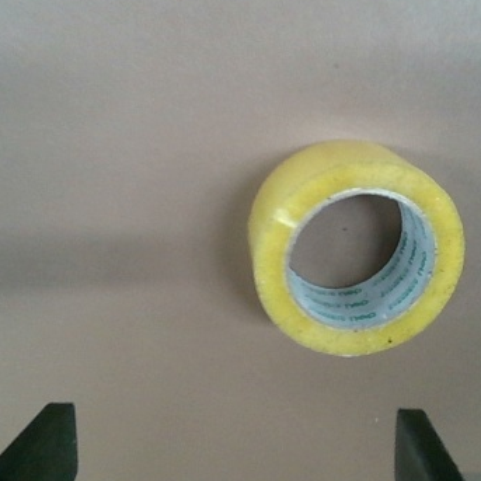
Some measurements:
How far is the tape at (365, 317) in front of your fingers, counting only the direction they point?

roughly 0.141 metres

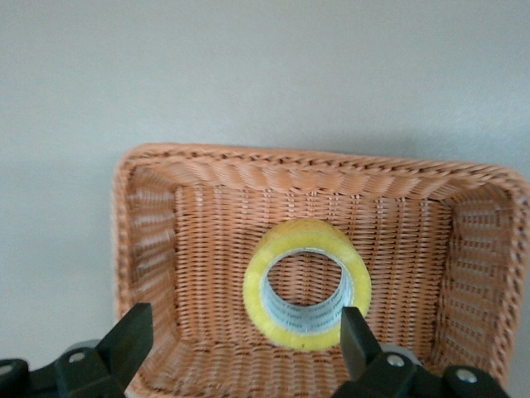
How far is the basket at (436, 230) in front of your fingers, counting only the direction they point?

roughly 0.152 metres

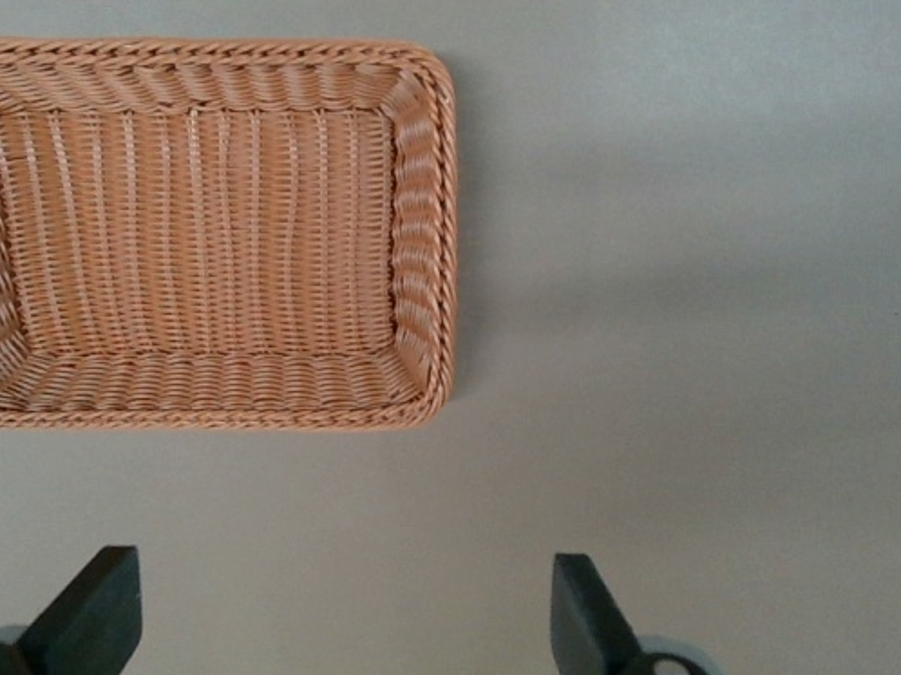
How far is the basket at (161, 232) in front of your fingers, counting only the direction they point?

roughly 0.340 metres

